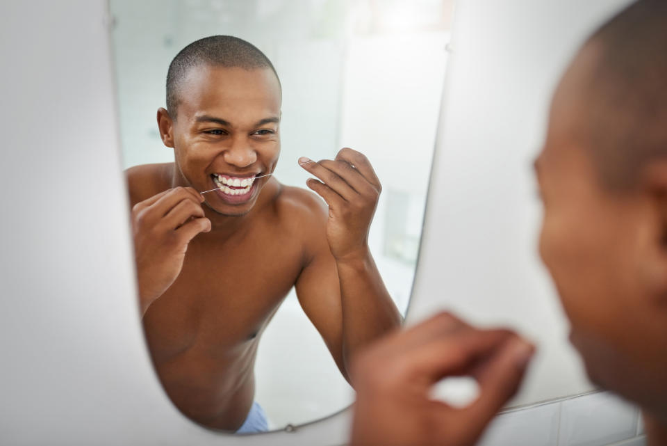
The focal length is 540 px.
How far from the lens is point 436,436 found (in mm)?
323

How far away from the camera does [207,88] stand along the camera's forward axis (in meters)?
0.64

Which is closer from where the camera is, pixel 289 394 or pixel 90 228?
pixel 90 228

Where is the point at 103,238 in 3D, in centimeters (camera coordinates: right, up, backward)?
(-29, -2, -67)

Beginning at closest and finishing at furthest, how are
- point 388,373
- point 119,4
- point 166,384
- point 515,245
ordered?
point 388,373, point 119,4, point 166,384, point 515,245

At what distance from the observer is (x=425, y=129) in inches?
33.3

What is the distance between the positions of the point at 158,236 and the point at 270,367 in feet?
0.82

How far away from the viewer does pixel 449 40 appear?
2.80 ft

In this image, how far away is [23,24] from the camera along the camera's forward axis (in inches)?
23.5

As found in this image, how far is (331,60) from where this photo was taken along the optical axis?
0.74m

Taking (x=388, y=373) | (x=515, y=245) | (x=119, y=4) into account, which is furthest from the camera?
(x=515, y=245)

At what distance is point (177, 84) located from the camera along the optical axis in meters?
0.64

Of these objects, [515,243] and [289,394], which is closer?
[289,394]

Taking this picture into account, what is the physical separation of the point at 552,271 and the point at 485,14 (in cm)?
64

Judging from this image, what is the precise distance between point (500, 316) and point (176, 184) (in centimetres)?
69

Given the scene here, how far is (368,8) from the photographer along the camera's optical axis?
0.76m

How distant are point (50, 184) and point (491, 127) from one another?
2.35ft

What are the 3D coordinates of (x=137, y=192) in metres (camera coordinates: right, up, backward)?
(-0.24, 0.04, -0.66)

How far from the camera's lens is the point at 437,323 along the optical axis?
1.22 ft

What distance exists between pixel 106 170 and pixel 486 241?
2.21ft

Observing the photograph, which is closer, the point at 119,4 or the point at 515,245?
the point at 119,4

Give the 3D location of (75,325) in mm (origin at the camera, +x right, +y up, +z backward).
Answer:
(-330, -132, -685)

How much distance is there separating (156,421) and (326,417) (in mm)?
257
